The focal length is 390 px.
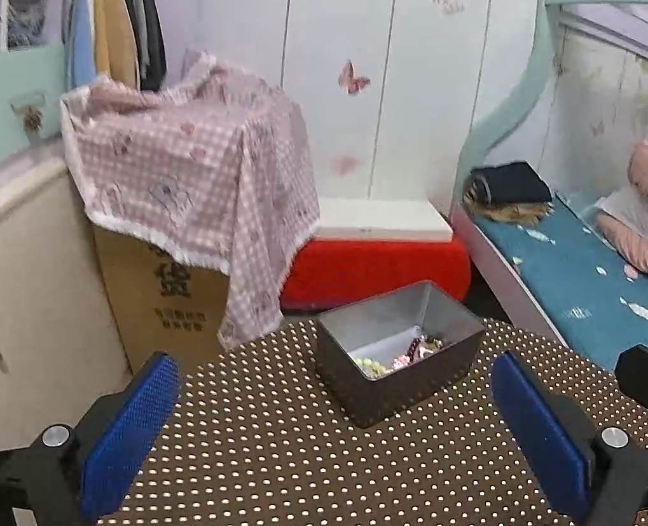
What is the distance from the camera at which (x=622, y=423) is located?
312 millimetres

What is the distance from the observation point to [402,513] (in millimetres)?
262

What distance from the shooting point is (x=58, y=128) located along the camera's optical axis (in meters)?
0.812

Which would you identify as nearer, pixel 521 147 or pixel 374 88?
pixel 374 88

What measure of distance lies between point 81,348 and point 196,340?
1.118ft

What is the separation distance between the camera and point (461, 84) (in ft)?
4.706

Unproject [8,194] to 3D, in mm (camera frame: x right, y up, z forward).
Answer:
(-649, 130, 604)

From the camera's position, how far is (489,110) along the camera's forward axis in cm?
148.9

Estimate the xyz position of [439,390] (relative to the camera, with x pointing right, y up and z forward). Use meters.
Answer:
(0.116, -0.130, 0.372)

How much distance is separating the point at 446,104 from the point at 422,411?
1.441 metres

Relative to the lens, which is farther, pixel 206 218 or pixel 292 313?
pixel 292 313

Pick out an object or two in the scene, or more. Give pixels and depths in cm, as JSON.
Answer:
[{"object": "grey metal tin", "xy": [404, 382], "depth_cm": 32.6}, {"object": "blue mattress", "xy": [610, 277], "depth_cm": 110.8}, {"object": "pink checked cloth", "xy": [191, 176], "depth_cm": 79.8}, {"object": "brown polka-dot cloth", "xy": [324, 519], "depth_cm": 25.7}]

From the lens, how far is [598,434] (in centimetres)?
6.5

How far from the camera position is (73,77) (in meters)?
0.804

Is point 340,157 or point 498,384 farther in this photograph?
point 340,157

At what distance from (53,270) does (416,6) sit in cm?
150.0

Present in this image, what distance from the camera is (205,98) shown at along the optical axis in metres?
1.253

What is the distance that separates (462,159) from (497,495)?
1531 millimetres
